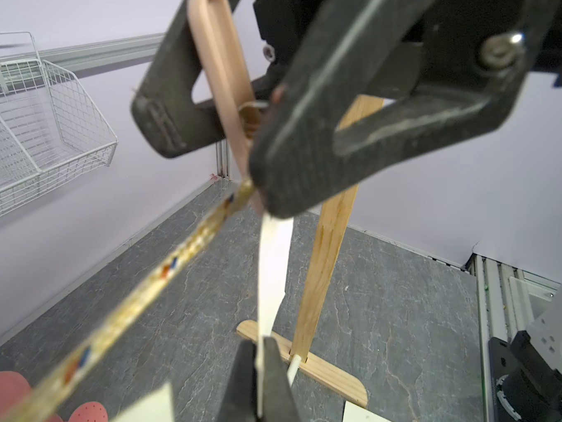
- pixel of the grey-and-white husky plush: Not found
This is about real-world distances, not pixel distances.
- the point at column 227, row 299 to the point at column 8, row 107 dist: 462 millimetres
